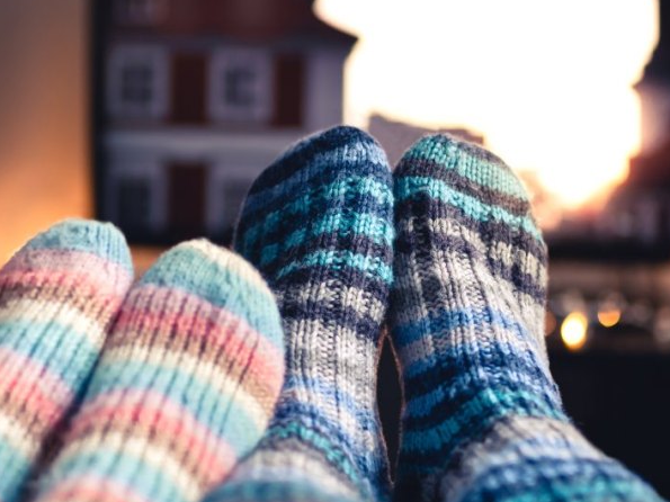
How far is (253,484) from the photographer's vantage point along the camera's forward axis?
50 centimetres

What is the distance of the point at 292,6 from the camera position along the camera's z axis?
1877 mm

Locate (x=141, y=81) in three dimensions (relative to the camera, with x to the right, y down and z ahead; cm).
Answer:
(-32, -28, 189)

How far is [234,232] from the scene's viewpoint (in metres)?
1.12

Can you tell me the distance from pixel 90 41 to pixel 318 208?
1.01 meters

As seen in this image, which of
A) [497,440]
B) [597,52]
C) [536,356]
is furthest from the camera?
[597,52]

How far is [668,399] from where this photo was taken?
1.60m

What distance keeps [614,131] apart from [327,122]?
1.51 ft

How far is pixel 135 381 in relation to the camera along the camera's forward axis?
2.06ft

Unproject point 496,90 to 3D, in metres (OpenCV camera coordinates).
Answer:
(0.26, -0.26, 1.86)

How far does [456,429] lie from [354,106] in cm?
128

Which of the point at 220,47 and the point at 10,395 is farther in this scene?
the point at 220,47

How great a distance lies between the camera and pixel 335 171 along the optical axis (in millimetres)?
1027

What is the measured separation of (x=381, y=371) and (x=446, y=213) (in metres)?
0.16

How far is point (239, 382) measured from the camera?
26.0 inches

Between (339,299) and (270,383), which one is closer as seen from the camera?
(270,383)

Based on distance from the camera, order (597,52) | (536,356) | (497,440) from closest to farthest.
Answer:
(497,440) < (536,356) < (597,52)

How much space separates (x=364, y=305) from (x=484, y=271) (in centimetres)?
13

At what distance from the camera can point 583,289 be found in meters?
1.95

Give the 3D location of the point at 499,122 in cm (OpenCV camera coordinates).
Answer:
(26, -21, 187)

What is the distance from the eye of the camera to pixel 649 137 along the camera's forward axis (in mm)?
1848

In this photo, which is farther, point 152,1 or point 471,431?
point 152,1

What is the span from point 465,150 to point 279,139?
0.82m
